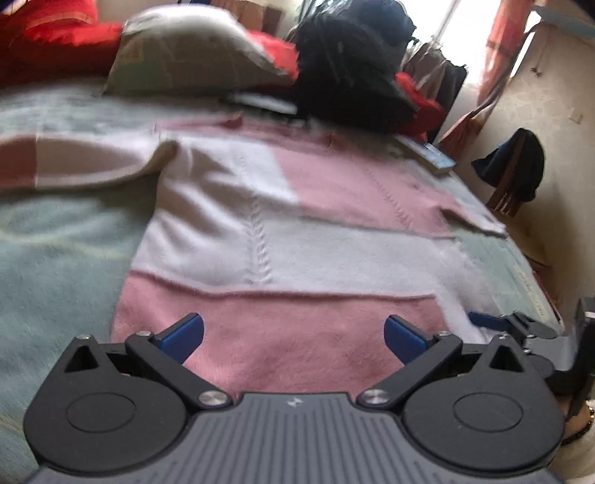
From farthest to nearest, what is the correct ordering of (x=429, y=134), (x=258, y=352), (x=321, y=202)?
(x=429, y=134) > (x=321, y=202) > (x=258, y=352)

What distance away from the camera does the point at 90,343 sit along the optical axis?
0.07 metres

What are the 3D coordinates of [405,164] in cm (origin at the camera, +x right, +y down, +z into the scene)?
(28.9, -22.3, 65.4)

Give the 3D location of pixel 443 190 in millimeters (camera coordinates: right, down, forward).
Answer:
(392, -158, 639)

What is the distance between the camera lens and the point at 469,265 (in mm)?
361

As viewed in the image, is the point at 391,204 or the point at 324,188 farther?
the point at 391,204

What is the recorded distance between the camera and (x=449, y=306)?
282 millimetres

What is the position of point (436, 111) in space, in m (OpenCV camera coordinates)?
(0.574, -0.563, 0.908)

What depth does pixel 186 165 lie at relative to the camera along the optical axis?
255mm

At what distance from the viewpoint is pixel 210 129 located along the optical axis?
0.40m

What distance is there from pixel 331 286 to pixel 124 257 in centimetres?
17.4

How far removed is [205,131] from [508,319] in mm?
492

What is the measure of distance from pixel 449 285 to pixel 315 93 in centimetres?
54.5

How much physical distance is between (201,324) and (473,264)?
0.40 meters

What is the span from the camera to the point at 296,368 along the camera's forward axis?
171 millimetres

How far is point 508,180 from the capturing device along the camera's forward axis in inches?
41.99

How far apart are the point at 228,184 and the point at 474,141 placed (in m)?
2.18

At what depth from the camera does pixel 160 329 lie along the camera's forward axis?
5.96 inches

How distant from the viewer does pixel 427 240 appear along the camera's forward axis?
36.6 centimetres

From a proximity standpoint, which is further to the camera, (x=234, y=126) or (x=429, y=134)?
(x=429, y=134)

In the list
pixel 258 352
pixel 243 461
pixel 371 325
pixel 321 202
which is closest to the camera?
pixel 243 461

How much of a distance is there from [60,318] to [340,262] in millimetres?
244

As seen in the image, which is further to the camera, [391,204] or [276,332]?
[391,204]
